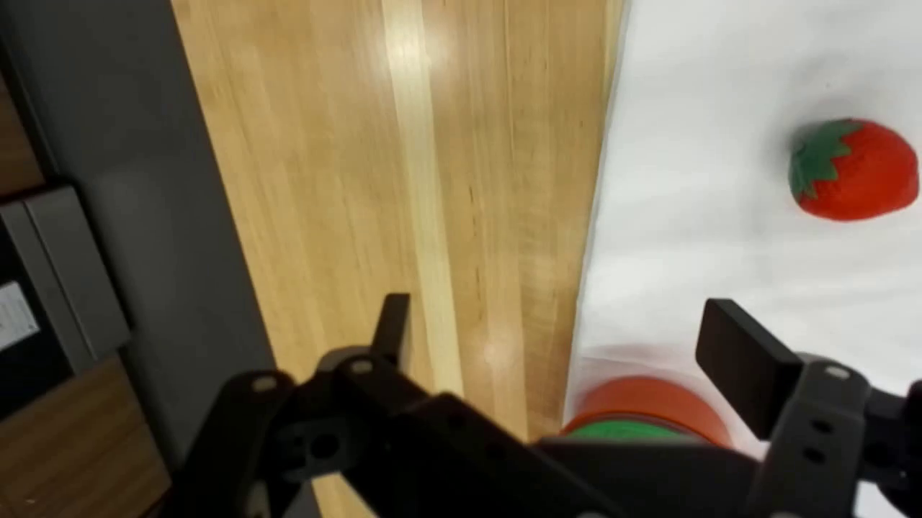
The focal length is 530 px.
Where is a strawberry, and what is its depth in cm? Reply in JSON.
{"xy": [858, 173], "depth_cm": 22.6}
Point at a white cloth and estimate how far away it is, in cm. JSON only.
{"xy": [706, 237], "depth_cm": 29.8}
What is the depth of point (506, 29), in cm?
29.8
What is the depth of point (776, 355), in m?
0.125
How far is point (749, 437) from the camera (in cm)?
33.9
